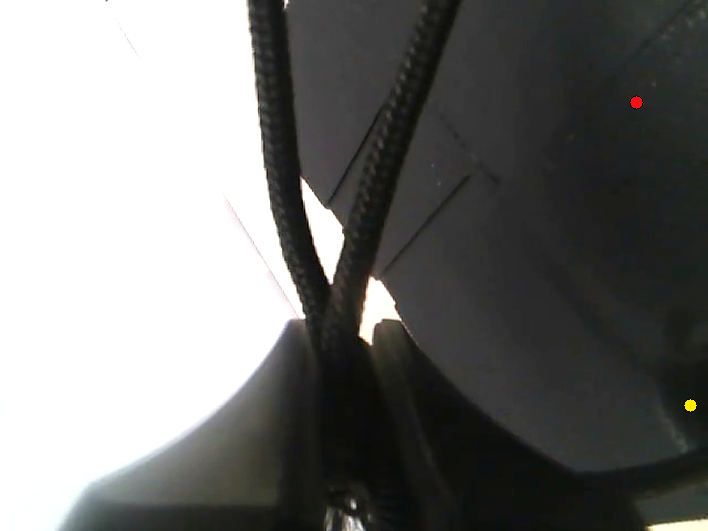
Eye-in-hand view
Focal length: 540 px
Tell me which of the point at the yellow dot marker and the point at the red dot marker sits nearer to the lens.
the point at the red dot marker

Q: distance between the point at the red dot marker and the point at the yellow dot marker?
around 7.7 cm

